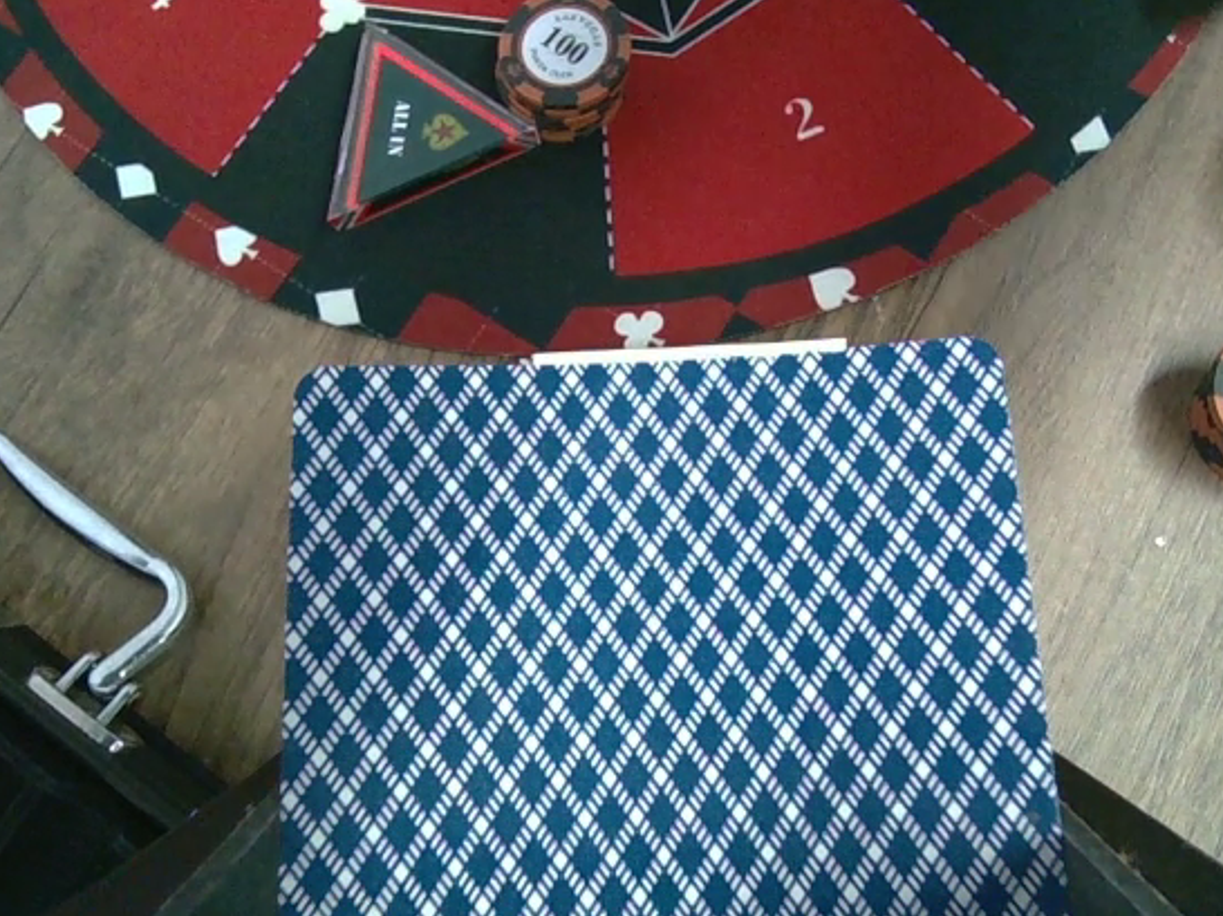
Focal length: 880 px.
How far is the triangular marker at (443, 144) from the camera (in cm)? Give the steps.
Physical size ≈ 5.3 cm
Opposite edges: (345, 124), (511, 158)
Apparent size = √((511 - 345)² + (158 - 124)²) = 169 px
Distance = focal length × physical size / apparent size = 880 × 5.3 / 169 = 27.6 cm
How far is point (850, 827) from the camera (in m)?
0.068
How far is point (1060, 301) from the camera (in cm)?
26.3
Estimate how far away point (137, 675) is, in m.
0.255
